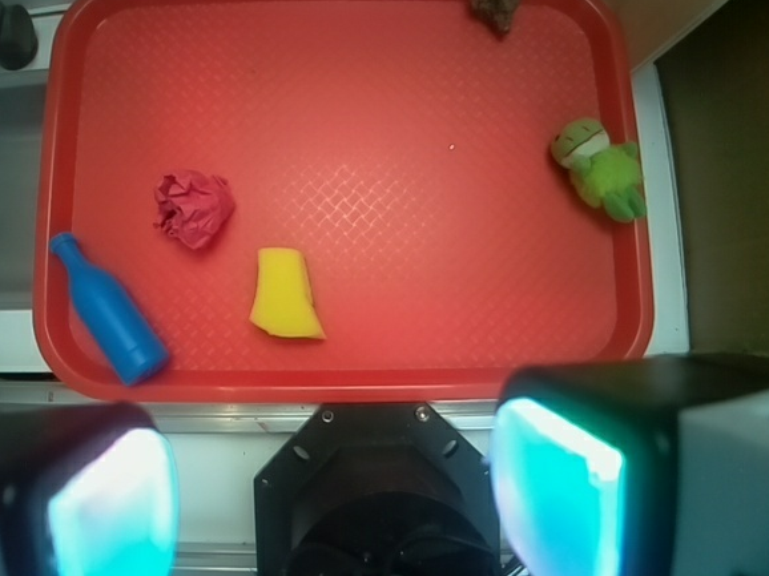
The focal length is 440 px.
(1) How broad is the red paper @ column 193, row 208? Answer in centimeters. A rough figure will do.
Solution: 4
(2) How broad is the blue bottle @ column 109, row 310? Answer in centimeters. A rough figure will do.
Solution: 3
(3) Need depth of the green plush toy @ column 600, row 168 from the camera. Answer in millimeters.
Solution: 276
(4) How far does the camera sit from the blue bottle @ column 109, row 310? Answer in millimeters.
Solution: 265
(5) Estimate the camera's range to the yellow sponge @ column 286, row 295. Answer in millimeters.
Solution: 265
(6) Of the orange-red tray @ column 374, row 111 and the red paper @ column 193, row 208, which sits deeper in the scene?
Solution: orange-red tray
